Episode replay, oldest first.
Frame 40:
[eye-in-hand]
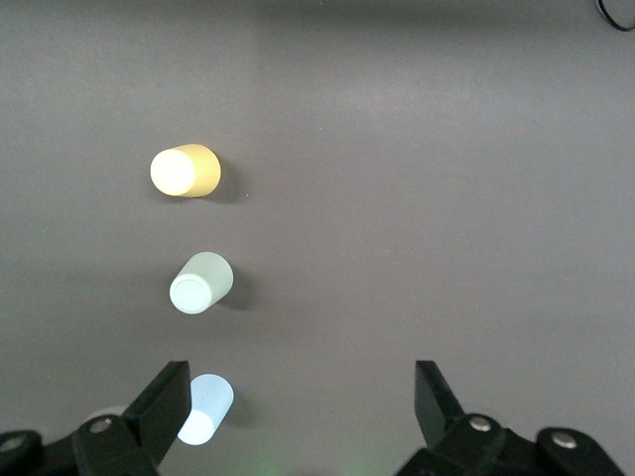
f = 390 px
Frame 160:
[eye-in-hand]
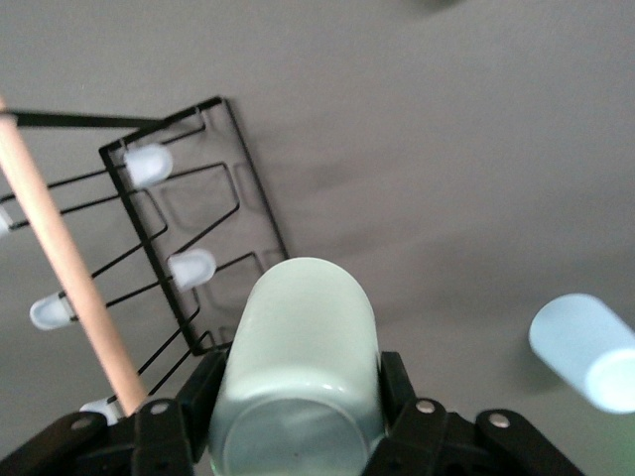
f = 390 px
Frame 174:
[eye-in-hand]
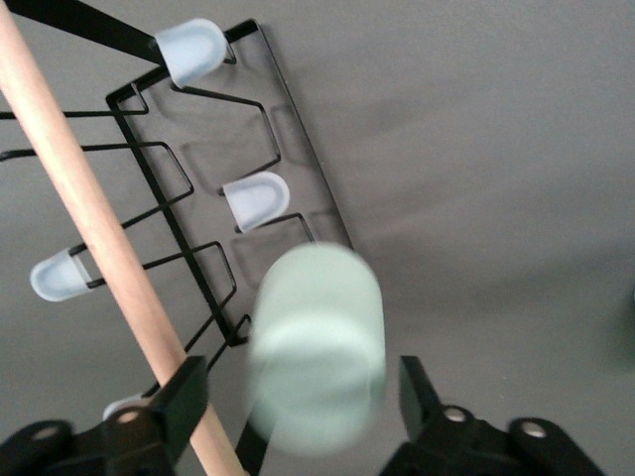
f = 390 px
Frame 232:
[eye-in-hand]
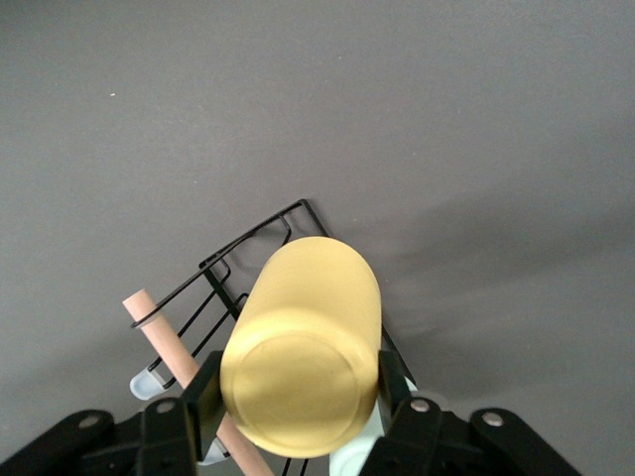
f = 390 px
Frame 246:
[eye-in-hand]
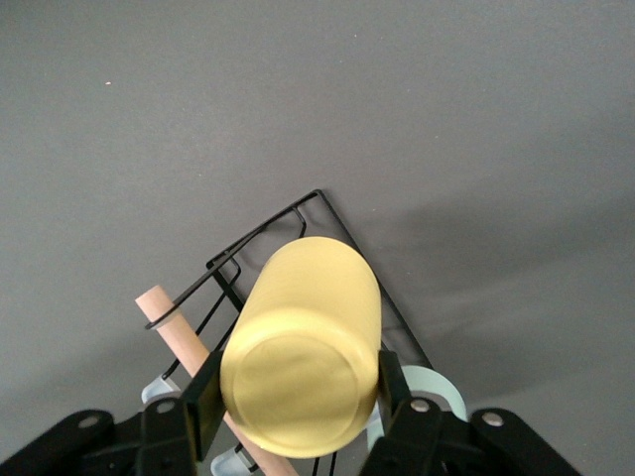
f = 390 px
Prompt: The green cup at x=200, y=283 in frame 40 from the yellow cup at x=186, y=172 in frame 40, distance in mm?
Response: roughly 142 millimeters

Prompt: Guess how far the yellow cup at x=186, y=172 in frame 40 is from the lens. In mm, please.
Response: Roughly 471 millimeters.

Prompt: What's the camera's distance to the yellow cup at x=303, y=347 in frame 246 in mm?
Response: Roughly 131 millimeters.

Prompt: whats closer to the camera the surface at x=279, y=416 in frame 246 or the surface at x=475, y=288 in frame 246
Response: That's the surface at x=279, y=416 in frame 246.

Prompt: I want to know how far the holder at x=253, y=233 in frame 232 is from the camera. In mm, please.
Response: I'd estimate 377 millimeters.

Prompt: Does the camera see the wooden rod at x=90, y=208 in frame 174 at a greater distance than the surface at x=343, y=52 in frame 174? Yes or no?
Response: No.

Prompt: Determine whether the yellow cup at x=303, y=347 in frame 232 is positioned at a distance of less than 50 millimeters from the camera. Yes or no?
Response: No.

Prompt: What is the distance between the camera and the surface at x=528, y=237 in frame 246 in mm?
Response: 325 millimeters or so.

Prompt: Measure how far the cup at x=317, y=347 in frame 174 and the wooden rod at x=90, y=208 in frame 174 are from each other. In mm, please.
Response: I'd say 100 millimeters.

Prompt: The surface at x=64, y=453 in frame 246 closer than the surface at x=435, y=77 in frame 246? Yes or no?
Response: Yes.

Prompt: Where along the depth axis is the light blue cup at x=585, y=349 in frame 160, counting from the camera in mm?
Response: Approximately 303 millimeters.

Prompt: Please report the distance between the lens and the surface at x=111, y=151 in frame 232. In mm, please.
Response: Roughly 381 millimeters.

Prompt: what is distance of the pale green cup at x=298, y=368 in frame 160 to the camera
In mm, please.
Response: I'd say 117 millimeters.

